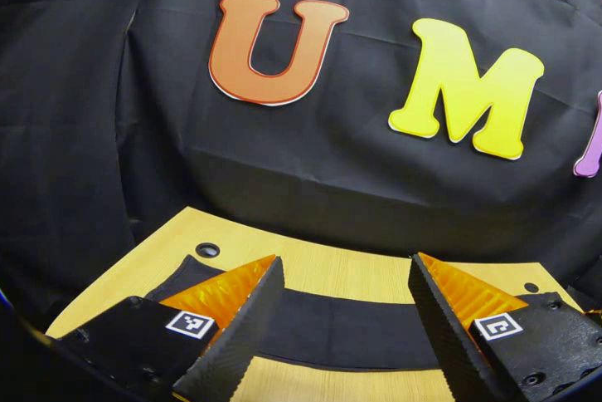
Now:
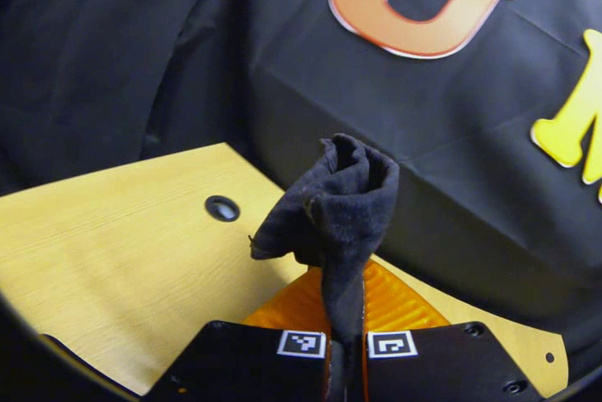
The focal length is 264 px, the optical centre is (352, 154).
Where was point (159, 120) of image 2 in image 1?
[133, 205]
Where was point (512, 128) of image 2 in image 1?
[374, 126]
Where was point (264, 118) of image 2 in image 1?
[206, 179]
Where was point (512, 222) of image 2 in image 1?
[409, 190]
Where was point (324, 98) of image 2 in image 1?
[238, 153]
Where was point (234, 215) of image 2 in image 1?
[216, 252]
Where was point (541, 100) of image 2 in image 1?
[389, 96]
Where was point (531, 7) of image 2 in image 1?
[361, 21]
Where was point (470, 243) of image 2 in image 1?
[386, 215]
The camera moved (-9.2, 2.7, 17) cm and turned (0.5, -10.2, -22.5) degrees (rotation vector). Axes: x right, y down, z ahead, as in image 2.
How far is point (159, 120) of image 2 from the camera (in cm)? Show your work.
Match in image 1: (133, 205)
Lens distortion: too large to triangulate
Depth ≈ 54.0 cm
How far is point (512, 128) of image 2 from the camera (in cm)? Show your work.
Match in image 1: (374, 126)
Lens distortion: too large to triangulate
Depth ≈ 35.9 cm
